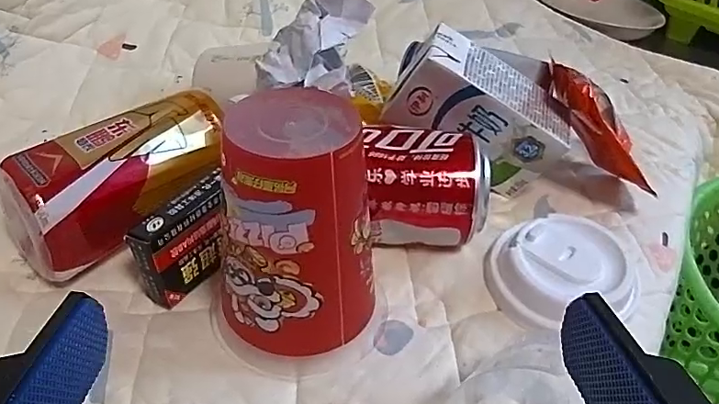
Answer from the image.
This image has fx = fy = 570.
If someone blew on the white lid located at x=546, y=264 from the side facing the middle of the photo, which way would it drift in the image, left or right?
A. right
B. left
A.
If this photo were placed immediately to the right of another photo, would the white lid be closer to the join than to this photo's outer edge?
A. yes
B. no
B.
